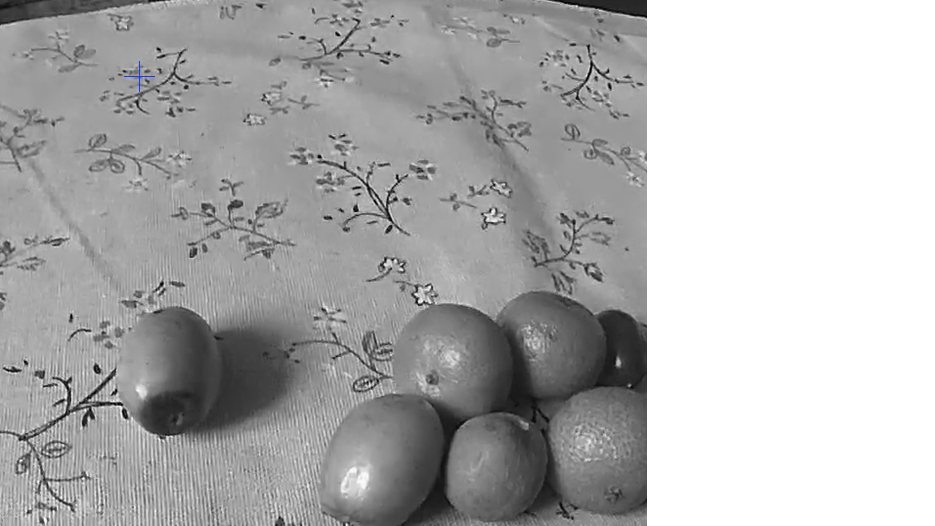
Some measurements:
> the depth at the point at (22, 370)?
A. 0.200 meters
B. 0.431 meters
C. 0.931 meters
A. 0.200 meters
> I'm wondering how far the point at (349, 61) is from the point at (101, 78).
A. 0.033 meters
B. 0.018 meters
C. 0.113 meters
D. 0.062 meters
C. 0.113 meters
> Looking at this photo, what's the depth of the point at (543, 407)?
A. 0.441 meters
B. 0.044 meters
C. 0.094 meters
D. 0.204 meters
D. 0.204 meters
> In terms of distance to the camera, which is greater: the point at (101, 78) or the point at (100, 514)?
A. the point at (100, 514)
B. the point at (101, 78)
B. the point at (101, 78)
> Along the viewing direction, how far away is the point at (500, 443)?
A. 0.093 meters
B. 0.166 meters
B. 0.166 meters
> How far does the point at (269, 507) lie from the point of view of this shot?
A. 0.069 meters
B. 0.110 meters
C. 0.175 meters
C. 0.175 meters
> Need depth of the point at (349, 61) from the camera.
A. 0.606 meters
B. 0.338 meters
B. 0.338 meters
